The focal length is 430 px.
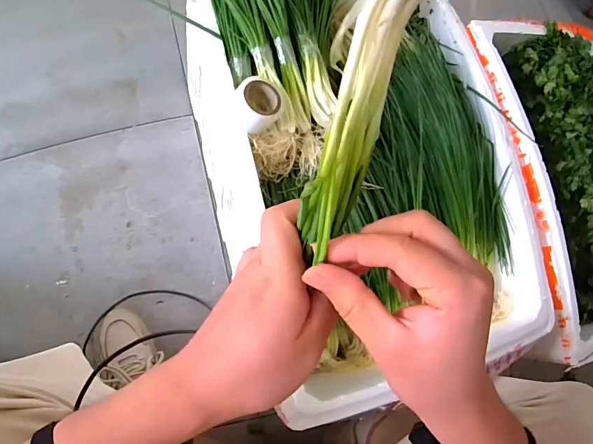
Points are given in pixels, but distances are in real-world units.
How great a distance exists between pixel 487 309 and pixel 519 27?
0.69 meters

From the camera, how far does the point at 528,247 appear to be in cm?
58.3

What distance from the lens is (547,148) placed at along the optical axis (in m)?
0.71

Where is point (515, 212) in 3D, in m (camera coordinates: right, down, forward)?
(0.338, -0.020, 0.598)

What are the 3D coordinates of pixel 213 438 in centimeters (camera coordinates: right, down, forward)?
(-13.0, 36.7, 65.1)

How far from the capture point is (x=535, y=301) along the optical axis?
0.58 metres

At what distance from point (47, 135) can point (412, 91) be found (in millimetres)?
668

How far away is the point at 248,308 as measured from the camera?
9.24 inches

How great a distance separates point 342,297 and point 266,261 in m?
0.05

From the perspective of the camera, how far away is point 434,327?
7.95 inches

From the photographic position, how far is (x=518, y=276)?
2.001 feet

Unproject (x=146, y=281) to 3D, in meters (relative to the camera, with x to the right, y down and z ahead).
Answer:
(-0.266, 0.106, 0.730)

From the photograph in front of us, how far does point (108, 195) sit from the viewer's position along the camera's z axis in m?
0.74

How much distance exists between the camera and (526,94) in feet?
2.50

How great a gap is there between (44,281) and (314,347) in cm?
66.1

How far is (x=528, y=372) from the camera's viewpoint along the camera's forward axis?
2.949 ft

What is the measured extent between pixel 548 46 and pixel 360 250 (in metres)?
0.73
